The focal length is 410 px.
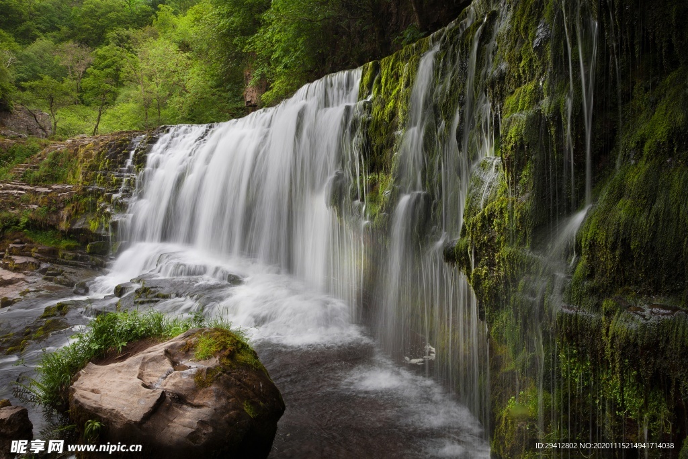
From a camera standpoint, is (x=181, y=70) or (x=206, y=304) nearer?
(x=206, y=304)

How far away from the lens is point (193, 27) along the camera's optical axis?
2159 cm

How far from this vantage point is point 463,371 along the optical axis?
565 cm

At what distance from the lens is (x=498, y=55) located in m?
4.84

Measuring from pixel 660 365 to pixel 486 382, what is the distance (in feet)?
8.21

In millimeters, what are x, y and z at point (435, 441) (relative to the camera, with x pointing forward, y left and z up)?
(4676, -1042, -2404)

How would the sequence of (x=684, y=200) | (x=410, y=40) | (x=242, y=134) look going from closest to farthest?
1. (x=684, y=200)
2. (x=410, y=40)
3. (x=242, y=134)

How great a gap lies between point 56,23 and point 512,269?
47.5 m

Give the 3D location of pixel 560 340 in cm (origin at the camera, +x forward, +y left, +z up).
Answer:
(346, -182, -93)

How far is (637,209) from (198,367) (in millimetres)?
4034

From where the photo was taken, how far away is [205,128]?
53.6 ft

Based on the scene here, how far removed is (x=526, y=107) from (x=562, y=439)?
307 cm

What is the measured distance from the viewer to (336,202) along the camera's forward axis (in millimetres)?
8852

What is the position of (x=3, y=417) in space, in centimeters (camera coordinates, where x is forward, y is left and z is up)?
(423, 350, -193)

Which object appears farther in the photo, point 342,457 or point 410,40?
point 410,40

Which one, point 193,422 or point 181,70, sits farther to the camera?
point 181,70

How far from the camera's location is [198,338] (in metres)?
4.45

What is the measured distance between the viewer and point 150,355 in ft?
14.0

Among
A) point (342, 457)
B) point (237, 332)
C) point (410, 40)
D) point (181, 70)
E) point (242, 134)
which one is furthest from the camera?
point (181, 70)

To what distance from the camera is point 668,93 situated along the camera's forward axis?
10.5 feet

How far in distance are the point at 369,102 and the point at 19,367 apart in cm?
777

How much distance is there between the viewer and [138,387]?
155 inches

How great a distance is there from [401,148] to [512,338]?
410cm
